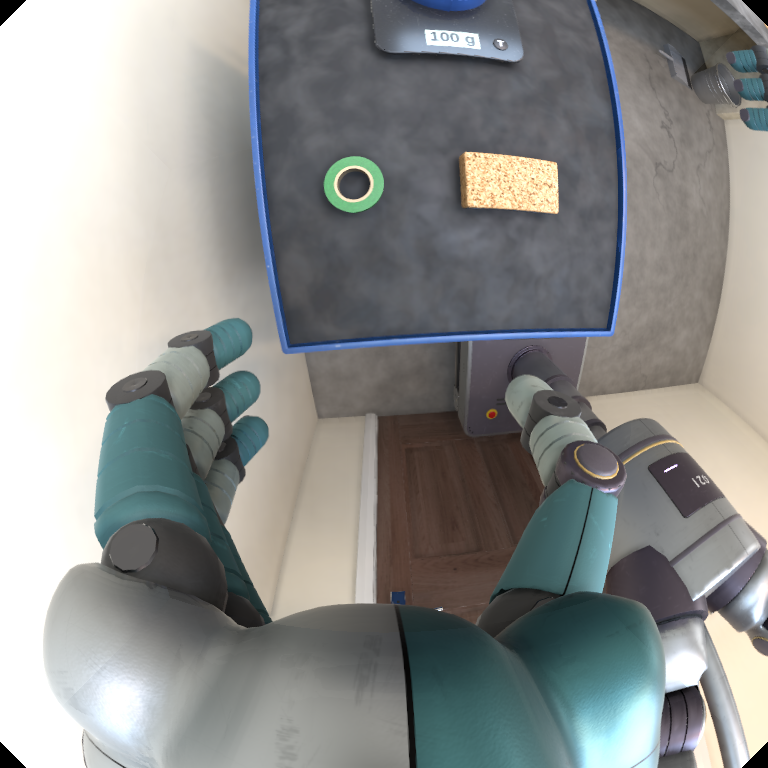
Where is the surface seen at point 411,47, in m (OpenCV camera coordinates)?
(0.029, -0.358, 0.198)

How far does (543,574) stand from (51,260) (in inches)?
20.07

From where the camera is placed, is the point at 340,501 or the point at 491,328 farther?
the point at 340,501

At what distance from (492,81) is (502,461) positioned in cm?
125.9

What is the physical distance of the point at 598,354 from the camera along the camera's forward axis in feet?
4.713

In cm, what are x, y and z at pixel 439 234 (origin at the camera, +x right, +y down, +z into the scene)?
(6.2, -16.7, 32.4)

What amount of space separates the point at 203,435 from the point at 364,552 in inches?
35.79

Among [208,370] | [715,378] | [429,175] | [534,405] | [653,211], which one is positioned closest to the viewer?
[208,370]

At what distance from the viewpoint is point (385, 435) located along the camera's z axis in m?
1.448

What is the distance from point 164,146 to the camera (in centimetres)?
37.5

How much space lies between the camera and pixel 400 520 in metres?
1.019

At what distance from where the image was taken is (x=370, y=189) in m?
0.283

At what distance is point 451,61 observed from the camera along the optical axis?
21.7cm

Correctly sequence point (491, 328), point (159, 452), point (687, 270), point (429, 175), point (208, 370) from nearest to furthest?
1. point (159, 452)
2. point (208, 370)
3. point (429, 175)
4. point (491, 328)
5. point (687, 270)

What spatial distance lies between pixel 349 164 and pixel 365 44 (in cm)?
16.8

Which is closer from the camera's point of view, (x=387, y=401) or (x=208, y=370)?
(x=208, y=370)

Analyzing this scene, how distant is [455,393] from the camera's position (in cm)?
147.3

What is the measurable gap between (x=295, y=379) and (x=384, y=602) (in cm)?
89.8

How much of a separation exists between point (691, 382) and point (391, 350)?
2.217 metres

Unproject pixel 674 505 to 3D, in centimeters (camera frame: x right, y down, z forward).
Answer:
(50.4, 21.1, 35.4)

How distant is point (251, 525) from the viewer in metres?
0.729

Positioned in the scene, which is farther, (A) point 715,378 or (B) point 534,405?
(A) point 715,378

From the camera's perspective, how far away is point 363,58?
0.710ft
